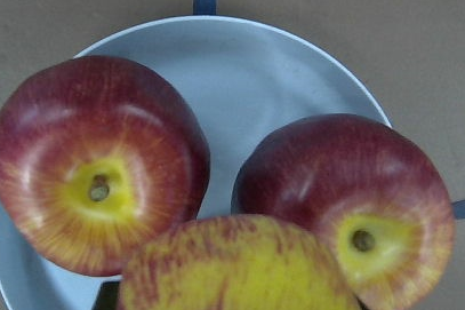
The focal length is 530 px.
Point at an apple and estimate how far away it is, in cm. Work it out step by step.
Pixel: (99, 156)
Endpoints: (13, 220), (180, 96)
Span in pixels = sqrt((180 - 13)^2 + (220 - 96)^2) = 208 px
Physical span: about 6.9 cm
Depth = focal length * physical span / span in pixels = 530 * 6.9 / 208 = 17.6 cm
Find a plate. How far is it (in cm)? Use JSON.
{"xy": [249, 78], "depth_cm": 22.9}
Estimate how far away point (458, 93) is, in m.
0.241
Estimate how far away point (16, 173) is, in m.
0.170
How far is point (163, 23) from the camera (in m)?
0.210
